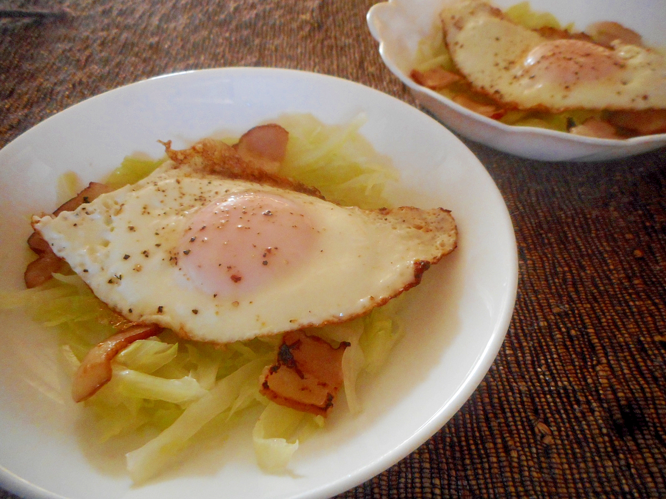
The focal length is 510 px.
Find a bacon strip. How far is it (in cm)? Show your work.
Pixel: (45, 249)
Opposite edges: (26, 287), (94, 181)
Size in pixels = sqrt((94 - 26)^2 + (287 - 181)^2) = 126 px
Physical size ≈ 4.0 cm
Distance = focal length * physical size / size in pixels = 510 * 4.0 / 126 = 16.2 cm
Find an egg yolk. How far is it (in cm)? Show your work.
Pixel: (244, 243)
Opposite edges: (178, 263), (311, 222)
Size in pixels = sqrt((311 - 178)^2 + (263 - 222)^2) = 139 px
Physical size ≈ 4.2 cm
Distance = focal length * physical size / size in pixels = 510 * 4.2 / 139 = 15.4 cm
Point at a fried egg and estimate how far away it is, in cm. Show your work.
Pixel: (242, 251)
Opposite edges: (36, 228), (449, 251)
Size in pixels = sqrt((449 - 36)^2 + (251 - 228)^2) = 414 px
Physical size ≈ 12.5 cm
Distance = focal length * physical size / size in pixels = 510 * 12.5 / 414 = 15.4 cm
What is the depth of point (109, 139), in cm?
18.7
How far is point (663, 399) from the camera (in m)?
0.147
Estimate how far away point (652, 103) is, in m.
0.213
